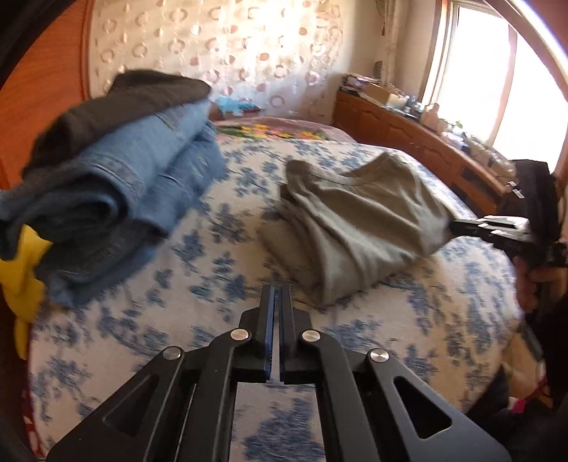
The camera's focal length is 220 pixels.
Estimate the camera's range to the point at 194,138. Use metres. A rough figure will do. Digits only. 0.24
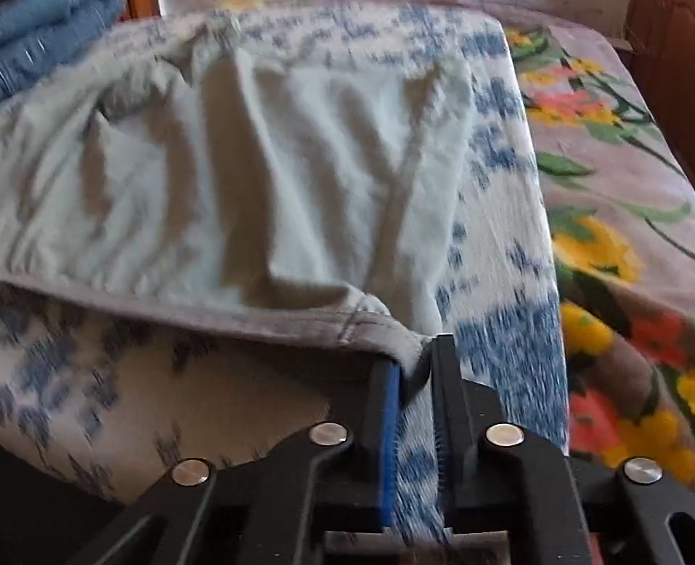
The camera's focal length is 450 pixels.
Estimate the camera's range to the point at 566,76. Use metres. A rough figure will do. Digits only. 0.95
